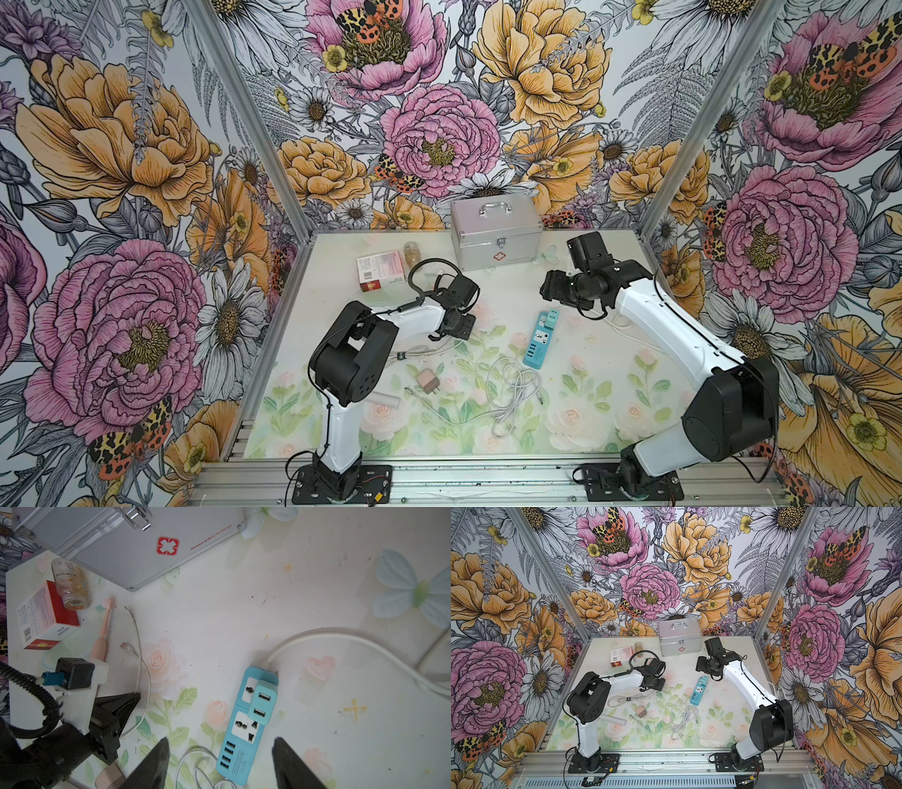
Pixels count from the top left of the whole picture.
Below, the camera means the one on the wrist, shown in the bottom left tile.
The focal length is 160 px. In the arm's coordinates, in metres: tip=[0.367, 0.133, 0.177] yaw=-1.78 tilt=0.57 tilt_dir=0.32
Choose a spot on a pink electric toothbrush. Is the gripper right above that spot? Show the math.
Pink electric toothbrush: at (103, 629)
Going straight down, the gripper lands at: (247, 702)
Gap right in the picture ≈ -0.319 m
Gap up in the picture ≈ 0.106 m
Picture right, in the arm's axes = (cos(yaw), sin(yaw)) = (cos(-1.78), sin(-1.78)) = (-0.208, -0.978)
Picture up, in the arm's axes = (-sin(yaw), cos(yaw)) = (0.978, -0.208)
Move = gap right · picture right + gap up · picture up = -0.319 · (-0.208, -0.978) + 0.106 · (0.978, -0.208) = (0.170, 0.290) m
New position = tip + move = (0.367, 0.133) + (0.170, 0.290) = (0.537, 0.423) m
Length of the move = √(0.170² + 0.290²) = 0.336 m
Lined up (within 0.02 m)? 0.336 ≥ 0.02, so no
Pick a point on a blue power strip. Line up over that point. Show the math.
Blue power strip: at (234, 765)
Going straight down, the gripper lands at: (247, 702)
Gap right in the picture ≈ -0.026 m
Gap up in the picture ≈ -0.100 m
Picture right, in the arm's axes = (cos(yaw), sin(yaw)) = (cos(-1.78), sin(-1.78)) = (-0.208, -0.978)
Picture up, in the arm's axes = (-sin(yaw), cos(yaw)) = (0.978, -0.208)
Move = gap right · picture right + gap up · picture up = -0.026 · (-0.208, -0.978) + (-0.100) · (0.978, -0.208) = (-0.092, 0.046) m
New position = tip + move = (0.367, 0.133) + (-0.092, 0.046) = (0.275, 0.179) m
Length of the move = √((-0.092)² + 0.046²) = 0.103 m
Already lined up (within 0.02 m)? 0.103 ≥ 0.02, so no
